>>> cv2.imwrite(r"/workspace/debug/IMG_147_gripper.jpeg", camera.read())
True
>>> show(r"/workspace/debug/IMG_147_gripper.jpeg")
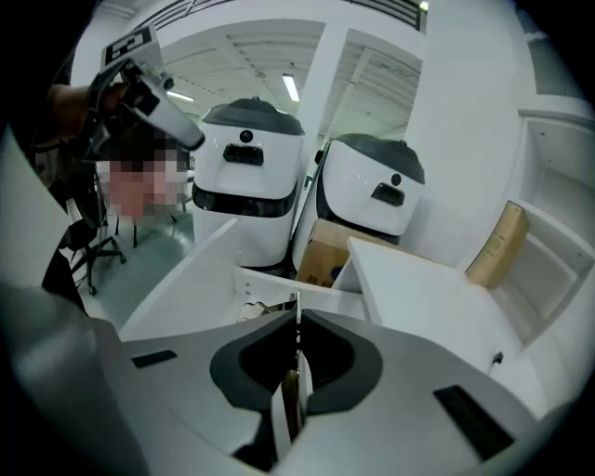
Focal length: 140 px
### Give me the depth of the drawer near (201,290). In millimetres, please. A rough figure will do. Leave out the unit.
172

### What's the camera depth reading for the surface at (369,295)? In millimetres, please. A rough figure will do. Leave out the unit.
149

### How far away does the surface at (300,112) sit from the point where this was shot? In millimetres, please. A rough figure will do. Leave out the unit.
956

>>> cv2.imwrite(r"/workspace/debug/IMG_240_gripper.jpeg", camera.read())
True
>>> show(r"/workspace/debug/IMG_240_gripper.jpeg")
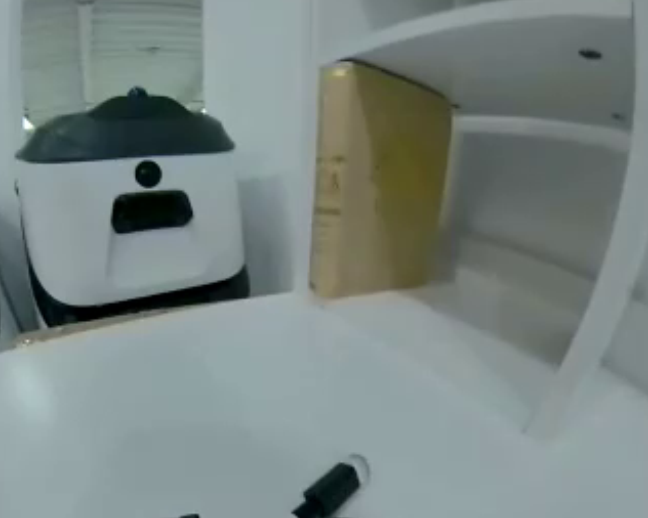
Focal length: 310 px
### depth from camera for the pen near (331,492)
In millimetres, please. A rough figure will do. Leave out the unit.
109

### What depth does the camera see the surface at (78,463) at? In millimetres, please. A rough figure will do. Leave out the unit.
103

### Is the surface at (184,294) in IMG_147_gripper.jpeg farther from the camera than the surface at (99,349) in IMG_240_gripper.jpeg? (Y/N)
N.

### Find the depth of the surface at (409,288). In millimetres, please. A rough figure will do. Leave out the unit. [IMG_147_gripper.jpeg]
170

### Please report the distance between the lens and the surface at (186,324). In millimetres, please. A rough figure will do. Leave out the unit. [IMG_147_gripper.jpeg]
139

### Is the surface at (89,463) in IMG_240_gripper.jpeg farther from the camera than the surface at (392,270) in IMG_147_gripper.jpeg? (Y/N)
N.

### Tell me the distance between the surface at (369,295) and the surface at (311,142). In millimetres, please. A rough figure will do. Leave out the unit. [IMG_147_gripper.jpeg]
1296

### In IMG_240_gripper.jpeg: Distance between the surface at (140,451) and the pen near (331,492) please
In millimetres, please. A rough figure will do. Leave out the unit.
104

